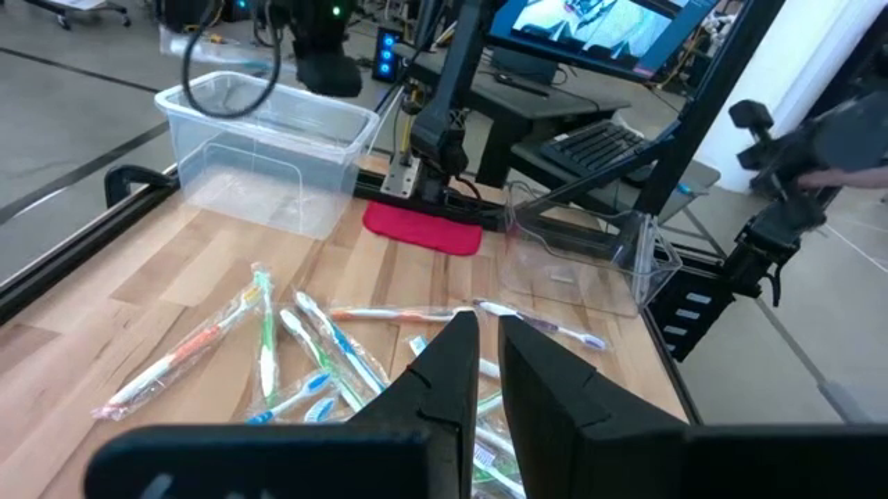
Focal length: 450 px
- To center the gripper on the toothbrush at <315, 383>, go left or right?
- left
- What's the forward offset of the toothbrush at <315, 383> from the fingertips along the tool axis? A rough figure will do. Write numbers in words.
- two hundred sixty-eight millimetres
- Identify whether the end effector should move up or down in the wrist image to point at the toothbrush at <315, 383>.
- down
